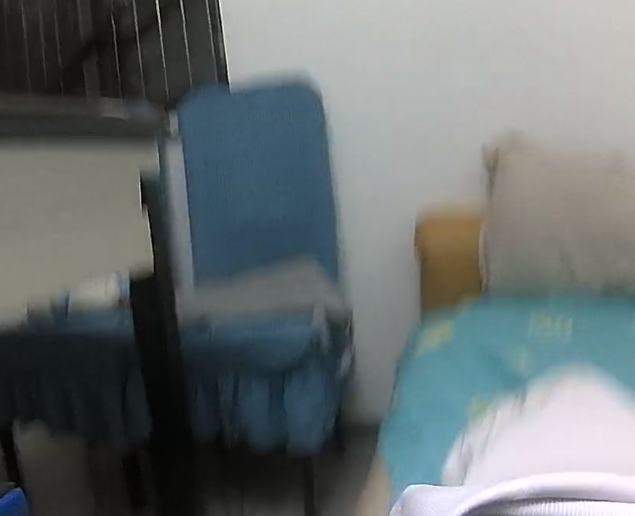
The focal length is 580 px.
In the actual world, the surface at (322, 21) is how far from the surface at (116, 292)? A rough figure will do. 84 centimetres
I'd like the distance from the camera to the surface at (132, 467). A rough figure will do. 119 centimetres
Can you tell how far the surface at (116, 292) is from the camera? A rough figure will do. 123 centimetres
Please give distance of the surface at (132, 467) from the surface at (75, 254). A rough figure will do. 80 centimetres
Is the surface at (75, 254) nearer to the camera than the surface at (349, 387), or the other way round? the surface at (75, 254)
